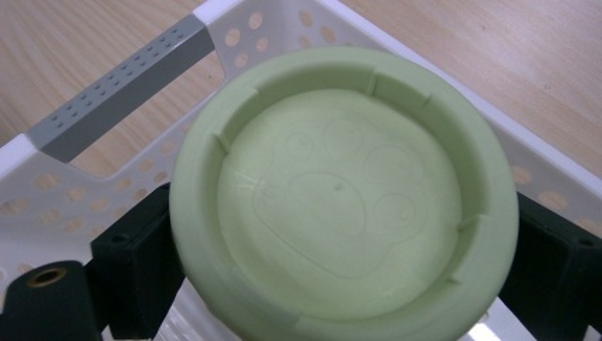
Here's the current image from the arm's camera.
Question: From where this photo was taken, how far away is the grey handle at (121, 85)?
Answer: I'd say 4.7 in.

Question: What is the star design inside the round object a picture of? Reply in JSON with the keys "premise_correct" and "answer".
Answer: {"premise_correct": false, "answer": "The design isn't a star; it looks like a paw print."}

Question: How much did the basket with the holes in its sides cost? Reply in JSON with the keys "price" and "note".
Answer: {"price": null, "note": "The photo can't show what the basket cost."}

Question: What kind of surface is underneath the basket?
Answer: The basket is on a surface with a light wood grain.

